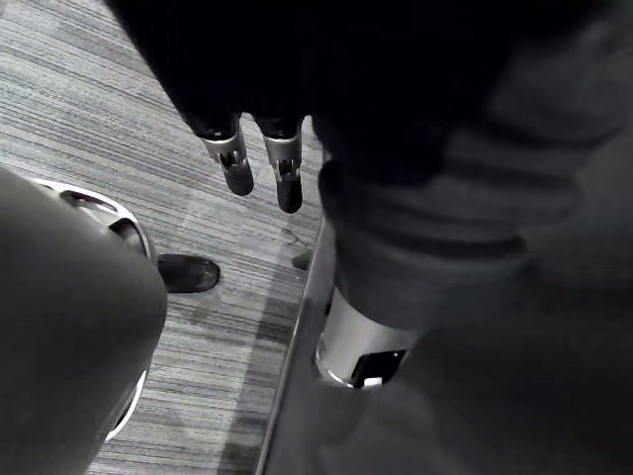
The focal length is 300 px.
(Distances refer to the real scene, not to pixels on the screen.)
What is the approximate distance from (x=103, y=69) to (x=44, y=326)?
608 millimetres

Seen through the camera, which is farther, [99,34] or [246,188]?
[99,34]

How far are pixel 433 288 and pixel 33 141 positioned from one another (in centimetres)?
67.7

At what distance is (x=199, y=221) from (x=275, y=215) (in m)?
0.14

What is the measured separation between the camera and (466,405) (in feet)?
0.43

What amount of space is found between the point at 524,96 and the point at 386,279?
0.04m

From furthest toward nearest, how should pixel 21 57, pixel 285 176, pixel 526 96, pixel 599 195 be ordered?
pixel 21 57 > pixel 285 176 > pixel 599 195 > pixel 526 96

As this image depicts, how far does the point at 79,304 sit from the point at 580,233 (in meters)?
0.18

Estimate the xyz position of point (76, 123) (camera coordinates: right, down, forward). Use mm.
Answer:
(-418, -212, 505)

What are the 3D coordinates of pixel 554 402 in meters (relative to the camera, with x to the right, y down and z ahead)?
(0.072, 0.048, 0.093)

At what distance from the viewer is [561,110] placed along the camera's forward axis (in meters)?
0.05

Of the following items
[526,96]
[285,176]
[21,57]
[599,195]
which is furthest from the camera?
[21,57]

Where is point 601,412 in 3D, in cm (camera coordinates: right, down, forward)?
(7.7, 4.5, 8.2)

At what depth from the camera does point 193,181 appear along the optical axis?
553 millimetres

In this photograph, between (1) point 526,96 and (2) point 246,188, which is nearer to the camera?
(1) point 526,96

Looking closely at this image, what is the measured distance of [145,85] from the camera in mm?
540

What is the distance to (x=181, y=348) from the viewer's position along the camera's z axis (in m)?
0.54

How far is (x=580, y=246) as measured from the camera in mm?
85

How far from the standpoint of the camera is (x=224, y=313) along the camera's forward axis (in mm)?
561

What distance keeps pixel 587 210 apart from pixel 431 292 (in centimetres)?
5.2

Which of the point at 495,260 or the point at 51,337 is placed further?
the point at 51,337

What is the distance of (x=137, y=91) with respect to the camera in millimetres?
536

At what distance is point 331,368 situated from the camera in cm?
12.7
